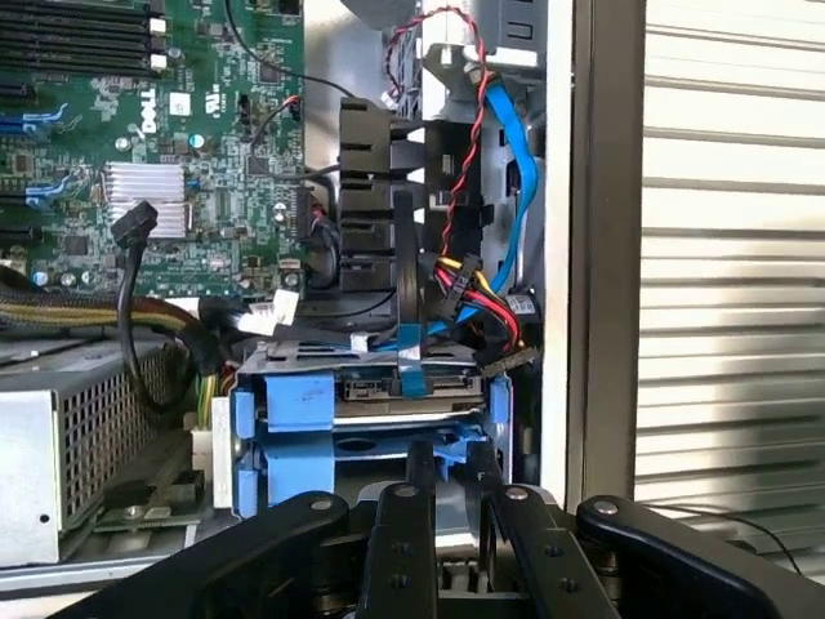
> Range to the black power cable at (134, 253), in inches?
About 9.7 inches
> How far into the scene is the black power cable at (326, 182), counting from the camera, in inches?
About 13.2 inches
